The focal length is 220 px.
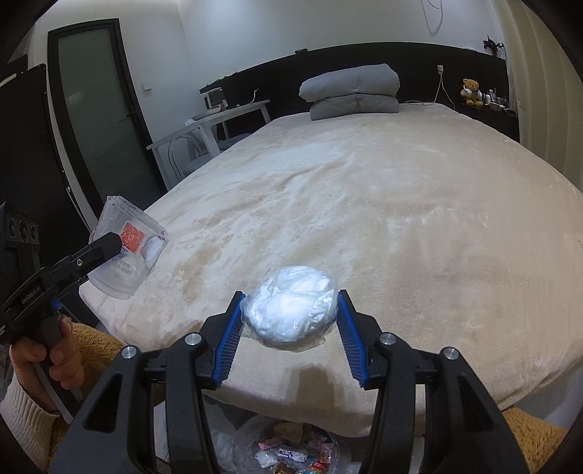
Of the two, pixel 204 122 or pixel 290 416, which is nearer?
pixel 290 416

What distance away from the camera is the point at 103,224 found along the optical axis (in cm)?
13.2

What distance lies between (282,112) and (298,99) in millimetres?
200

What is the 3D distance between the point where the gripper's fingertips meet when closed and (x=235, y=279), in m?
0.182

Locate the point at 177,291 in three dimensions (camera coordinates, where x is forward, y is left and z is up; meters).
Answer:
(0.310, 0.171, -0.076)

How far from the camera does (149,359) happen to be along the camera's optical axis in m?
0.066

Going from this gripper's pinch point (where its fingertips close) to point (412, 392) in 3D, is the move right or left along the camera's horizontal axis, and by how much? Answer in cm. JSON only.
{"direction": "right", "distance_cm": 3.5}

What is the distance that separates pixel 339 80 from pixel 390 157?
1.088m

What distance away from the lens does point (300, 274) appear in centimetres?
11.0

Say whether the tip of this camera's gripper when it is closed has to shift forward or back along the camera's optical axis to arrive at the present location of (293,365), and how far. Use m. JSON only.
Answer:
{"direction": "forward", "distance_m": 0.070}

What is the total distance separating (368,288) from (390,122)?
931 millimetres

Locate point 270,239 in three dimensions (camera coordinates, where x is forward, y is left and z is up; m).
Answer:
(0.342, 0.028, 0.004)

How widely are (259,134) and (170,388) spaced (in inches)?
55.66

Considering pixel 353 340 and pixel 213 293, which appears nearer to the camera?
pixel 353 340

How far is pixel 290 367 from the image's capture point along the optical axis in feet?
0.651

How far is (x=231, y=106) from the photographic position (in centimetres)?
187.9

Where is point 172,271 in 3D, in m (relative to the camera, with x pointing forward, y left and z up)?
(0.334, 0.194, -0.050)

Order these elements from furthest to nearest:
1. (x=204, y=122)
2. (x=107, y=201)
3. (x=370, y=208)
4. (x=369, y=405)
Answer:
1. (x=204, y=122)
2. (x=370, y=208)
3. (x=369, y=405)
4. (x=107, y=201)

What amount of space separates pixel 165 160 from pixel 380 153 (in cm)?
149.3

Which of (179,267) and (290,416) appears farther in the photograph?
(179,267)

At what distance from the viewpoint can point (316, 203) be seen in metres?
0.390

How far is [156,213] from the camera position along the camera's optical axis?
59.4 cm

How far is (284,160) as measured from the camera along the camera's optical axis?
660 millimetres

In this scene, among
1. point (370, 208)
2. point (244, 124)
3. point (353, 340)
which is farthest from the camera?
point (244, 124)

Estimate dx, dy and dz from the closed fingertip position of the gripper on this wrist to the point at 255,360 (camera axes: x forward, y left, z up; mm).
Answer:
(84, 37, -91)

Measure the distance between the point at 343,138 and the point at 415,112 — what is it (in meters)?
0.793

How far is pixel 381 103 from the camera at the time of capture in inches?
45.48
